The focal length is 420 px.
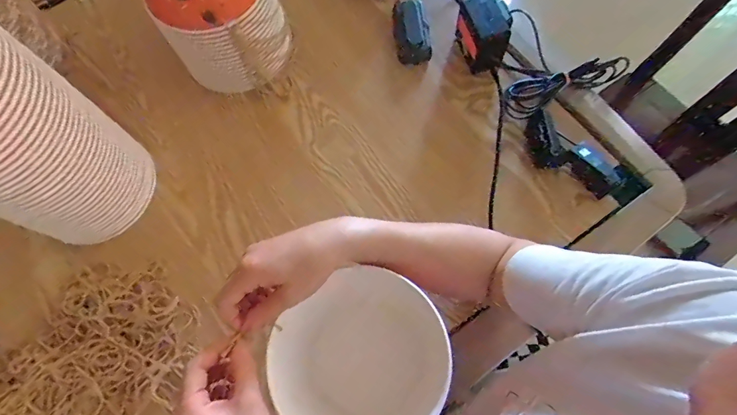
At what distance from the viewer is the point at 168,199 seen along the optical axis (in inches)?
22.45

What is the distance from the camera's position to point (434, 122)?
597mm

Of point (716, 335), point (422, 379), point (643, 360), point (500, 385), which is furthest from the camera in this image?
point (422, 379)

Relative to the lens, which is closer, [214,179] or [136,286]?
[136,286]

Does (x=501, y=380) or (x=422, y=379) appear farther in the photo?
(x=422, y=379)

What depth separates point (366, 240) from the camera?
15.11 inches

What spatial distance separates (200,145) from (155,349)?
27.8 cm

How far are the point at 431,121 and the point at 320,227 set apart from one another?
0.30 metres

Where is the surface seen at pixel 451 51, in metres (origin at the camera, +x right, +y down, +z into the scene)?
(0.121, -0.227, 0.604)

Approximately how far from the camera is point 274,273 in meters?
0.34

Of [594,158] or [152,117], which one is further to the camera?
[152,117]

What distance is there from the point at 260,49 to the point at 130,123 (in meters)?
0.23

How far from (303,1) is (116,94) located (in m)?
0.32

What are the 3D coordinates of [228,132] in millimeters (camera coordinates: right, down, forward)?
(-202, -108, 601)

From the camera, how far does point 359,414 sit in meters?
0.47

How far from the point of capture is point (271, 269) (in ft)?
1.12

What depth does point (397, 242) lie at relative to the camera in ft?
1.29

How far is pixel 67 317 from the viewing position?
0.49 meters

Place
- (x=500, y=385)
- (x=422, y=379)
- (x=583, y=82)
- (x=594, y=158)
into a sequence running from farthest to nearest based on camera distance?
1. (x=583, y=82)
2. (x=594, y=158)
3. (x=422, y=379)
4. (x=500, y=385)

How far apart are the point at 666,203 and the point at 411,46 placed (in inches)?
15.88

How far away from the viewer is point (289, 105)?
60.9 cm

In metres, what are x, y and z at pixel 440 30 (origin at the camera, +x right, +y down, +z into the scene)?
(0.107, -0.264, 0.621)

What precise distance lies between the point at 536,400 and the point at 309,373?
0.24 meters
